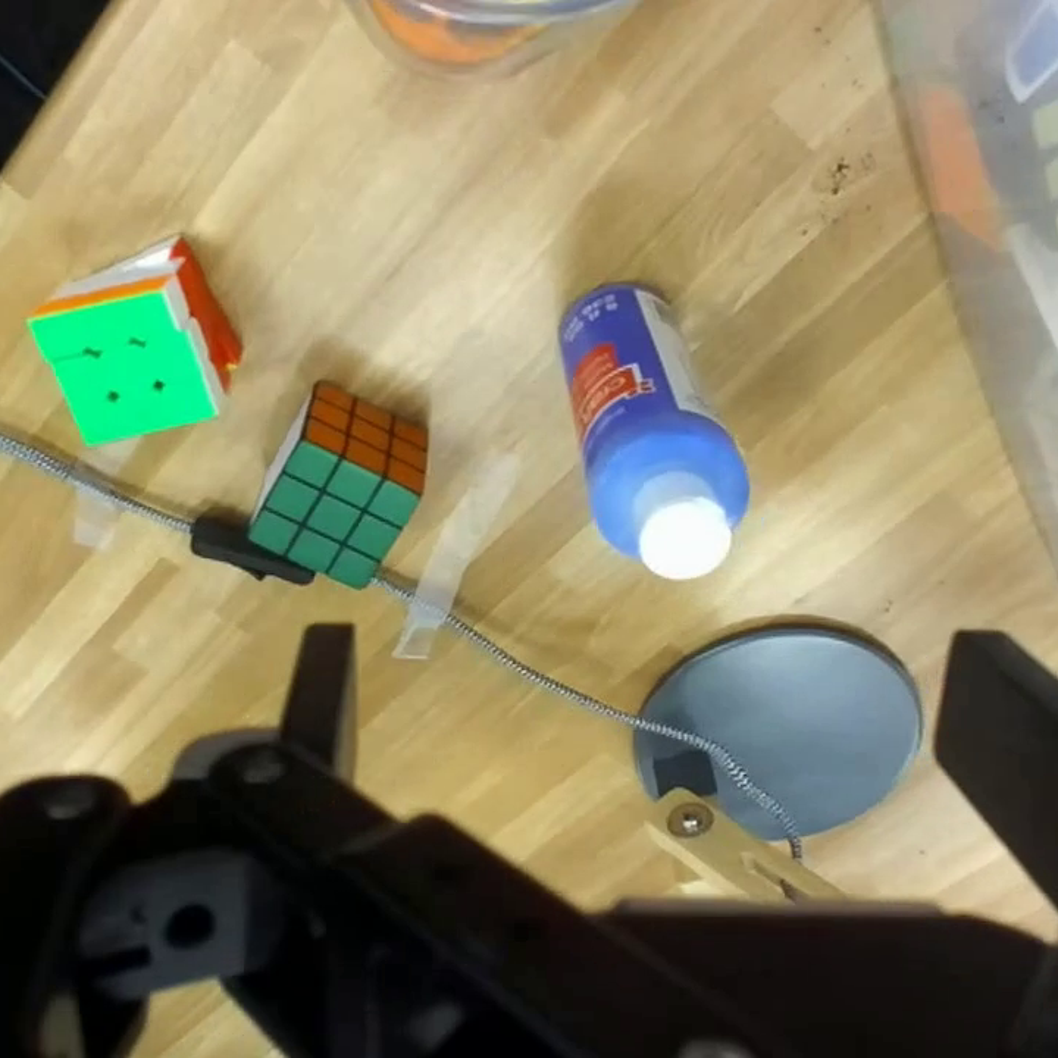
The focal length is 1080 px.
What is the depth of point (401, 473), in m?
0.436
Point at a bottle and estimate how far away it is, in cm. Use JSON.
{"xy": [667, 475], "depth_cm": 32.3}
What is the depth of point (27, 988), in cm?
8.4
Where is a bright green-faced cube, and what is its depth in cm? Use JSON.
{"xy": [138, 379], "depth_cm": 41.0}
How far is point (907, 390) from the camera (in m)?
0.469
